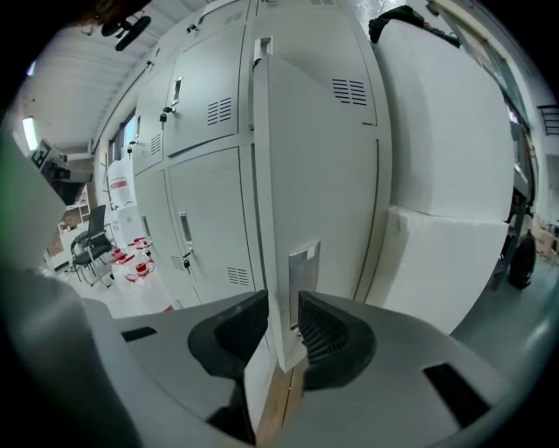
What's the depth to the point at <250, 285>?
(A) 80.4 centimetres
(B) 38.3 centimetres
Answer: B
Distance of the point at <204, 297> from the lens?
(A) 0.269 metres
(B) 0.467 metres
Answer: B
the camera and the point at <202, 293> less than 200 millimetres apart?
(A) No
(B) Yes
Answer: A
